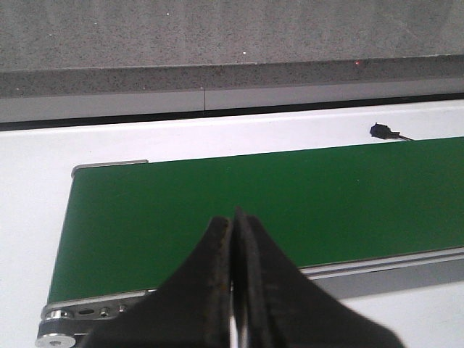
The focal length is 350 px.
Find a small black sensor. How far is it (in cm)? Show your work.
Pixel: (380, 130)
Opposite edges: (371, 129), (409, 138)
Apparent size = √((409 - 371)² + (138 - 129)²) = 39 px
True size ≈ 5.9 cm
Distance from the camera = focal length · true size / apparent size = 350 · 5.9 / 39 = 52.9 cm
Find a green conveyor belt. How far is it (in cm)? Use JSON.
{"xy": [290, 196], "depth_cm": 36.8}
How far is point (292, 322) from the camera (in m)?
0.06
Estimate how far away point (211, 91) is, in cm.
55.6
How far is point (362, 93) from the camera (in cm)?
61.5
